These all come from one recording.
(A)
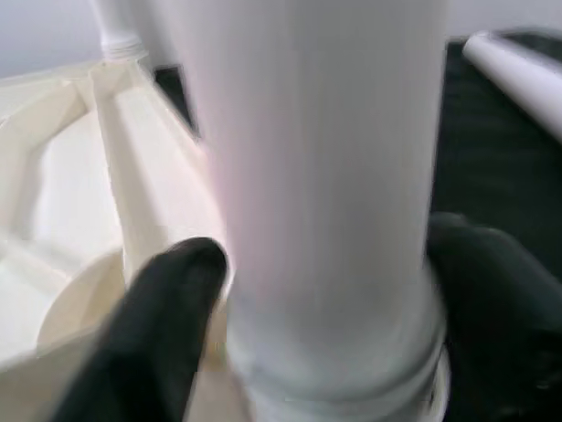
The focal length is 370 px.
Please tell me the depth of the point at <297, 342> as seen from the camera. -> In this image, the depth of the point at <297, 342> is roughly 6.6 cm.
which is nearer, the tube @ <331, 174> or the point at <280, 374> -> Measured from the camera, the closer of the tube @ <331, 174> and the point at <280, 374> is the tube @ <331, 174>.
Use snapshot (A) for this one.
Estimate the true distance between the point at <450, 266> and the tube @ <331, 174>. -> The tube @ <331, 174> lies at a distance from the point at <450, 266> of about 4.1 cm.
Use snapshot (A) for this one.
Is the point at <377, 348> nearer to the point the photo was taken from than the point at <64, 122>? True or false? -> true
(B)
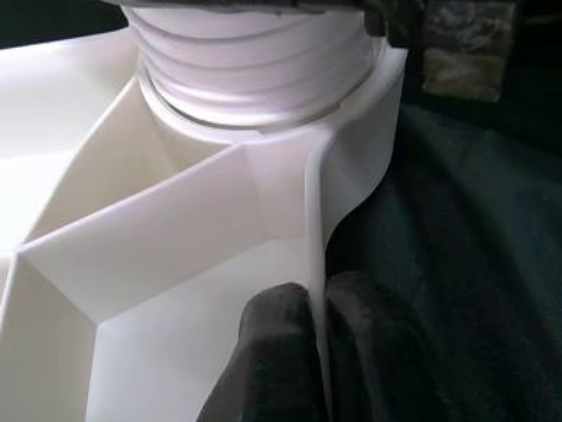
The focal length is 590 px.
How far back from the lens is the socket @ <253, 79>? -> In this image, the depth of the socket @ <253, 79> is roughly 11.5 cm.
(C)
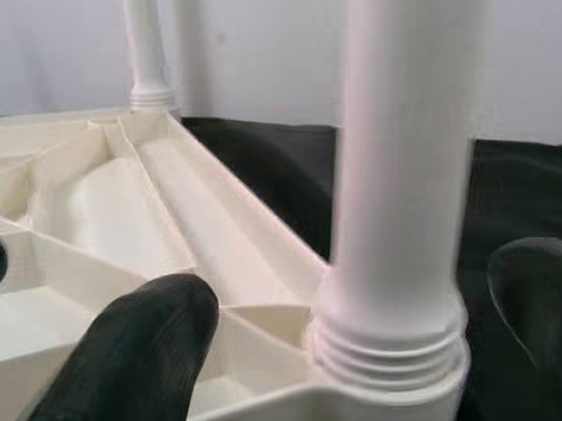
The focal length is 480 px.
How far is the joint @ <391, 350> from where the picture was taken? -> The joint @ <391, 350> is at a depth of 13.2 cm.
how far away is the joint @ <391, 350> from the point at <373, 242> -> In the real scene, the point at <373, 242> and the joint @ <391, 350> are separated by 3.1 cm, point to point.
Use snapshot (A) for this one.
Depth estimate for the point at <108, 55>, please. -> The point at <108, 55> is at a depth of 42.3 cm.
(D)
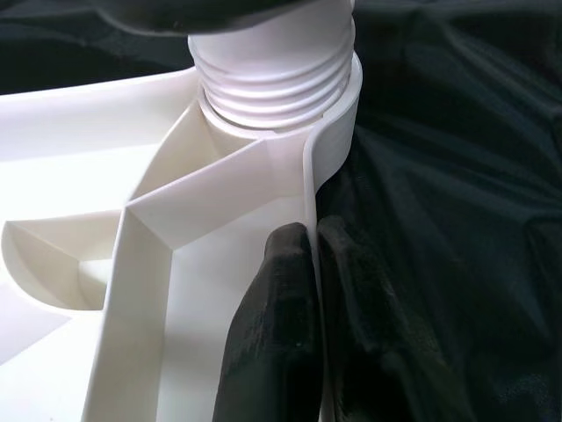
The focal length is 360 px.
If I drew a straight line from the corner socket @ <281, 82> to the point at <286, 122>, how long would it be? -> In the real scene, the corner socket @ <281, 82> and the point at <286, 122> are separated by 1.5 cm, point to point.
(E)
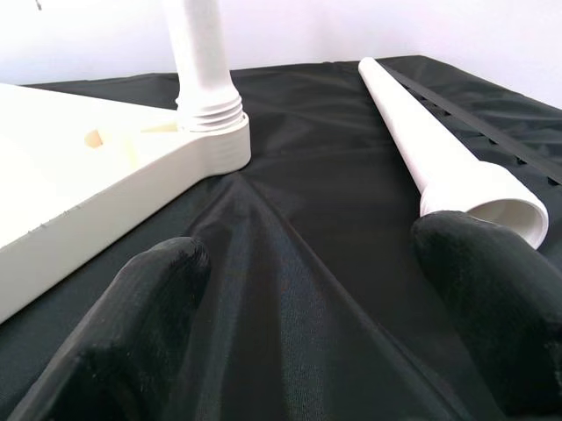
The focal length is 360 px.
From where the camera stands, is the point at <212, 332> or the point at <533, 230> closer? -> Looking at the point at <212, 332> and the point at <533, 230>, the camera sits closer to the point at <212, 332>.
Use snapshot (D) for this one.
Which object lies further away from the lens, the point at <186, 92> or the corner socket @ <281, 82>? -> Comparing the point at <186, 92> with the corner socket @ <281, 82>, the object at greater depth is the point at <186, 92>.
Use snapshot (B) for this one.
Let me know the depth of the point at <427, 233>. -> The depth of the point at <427, 233> is 14.4 cm.
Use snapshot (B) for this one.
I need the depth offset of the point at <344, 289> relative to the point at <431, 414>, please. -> The depth of the point at <344, 289> minus the depth of the point at <431, 414> comes out to 2.6 cm.
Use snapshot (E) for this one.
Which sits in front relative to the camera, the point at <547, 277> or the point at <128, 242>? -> Comparing how far the point at <547, 277> and the point at <128, 242> are from the camera, the nearer is the point at <547, 277>.
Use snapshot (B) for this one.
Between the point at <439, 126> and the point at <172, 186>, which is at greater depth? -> As for the point at <439, 126> and the point at <172, 186>, the farther away is the point at <439, 126>.
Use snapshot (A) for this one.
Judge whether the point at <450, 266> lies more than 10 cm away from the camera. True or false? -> false
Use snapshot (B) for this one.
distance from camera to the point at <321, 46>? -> Relative to the camera, the point at <321, 46> sits at a depth of 11.1 cm.
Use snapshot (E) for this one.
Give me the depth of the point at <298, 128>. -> The z-distance from the camera to the point at <298, 128> is 35.5 cm.
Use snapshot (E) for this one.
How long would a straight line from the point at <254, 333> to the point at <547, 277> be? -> The direct distance between the point at <254, 333> and the point at <547, 277> works out to 11.8 cm.
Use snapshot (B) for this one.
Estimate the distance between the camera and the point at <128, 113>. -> The point at <128, 113> appears at a camera distance of 15.7 cm.
